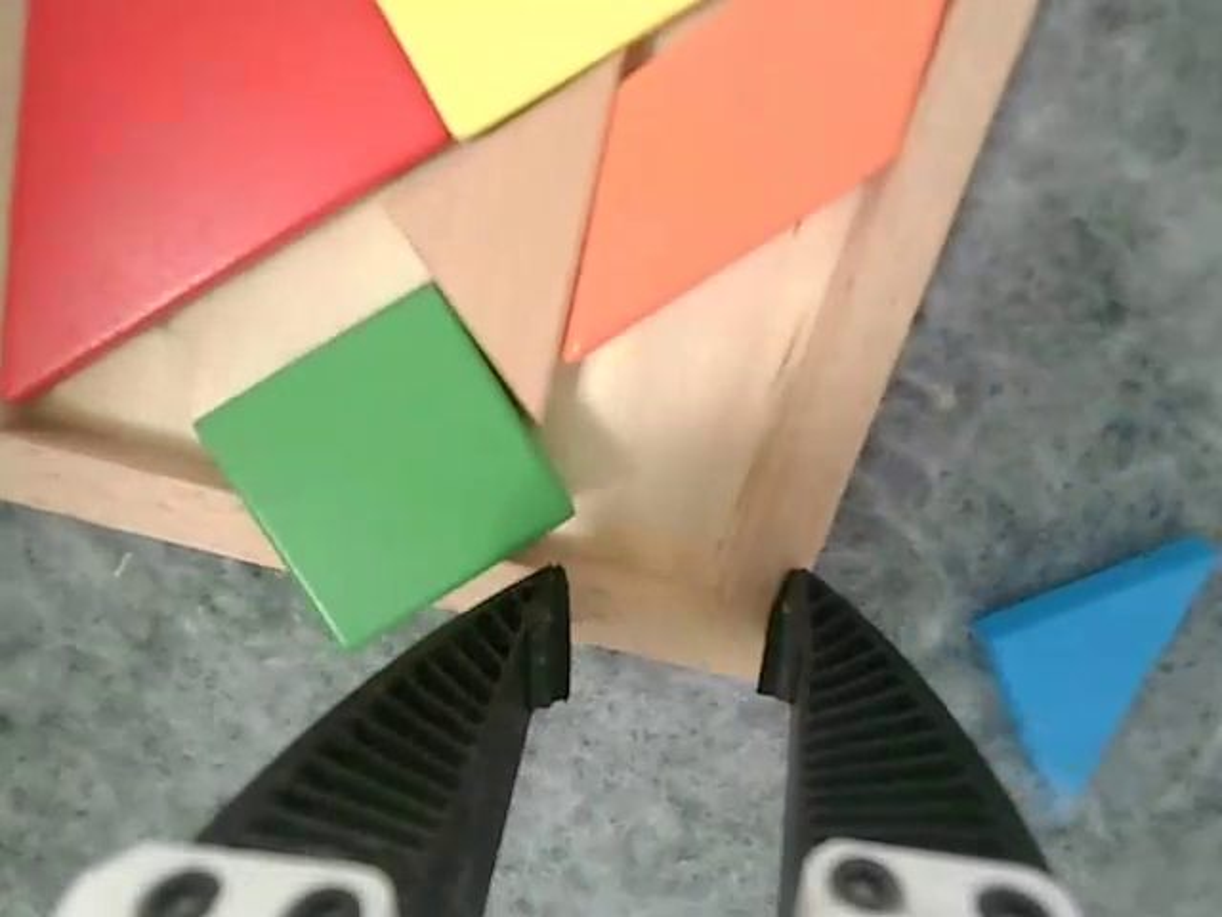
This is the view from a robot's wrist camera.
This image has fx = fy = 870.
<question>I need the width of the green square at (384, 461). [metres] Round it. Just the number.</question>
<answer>0.04</answer>
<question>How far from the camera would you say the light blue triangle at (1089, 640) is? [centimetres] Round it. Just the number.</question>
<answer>13</answer>
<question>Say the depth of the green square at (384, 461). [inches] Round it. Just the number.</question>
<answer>4</answer>
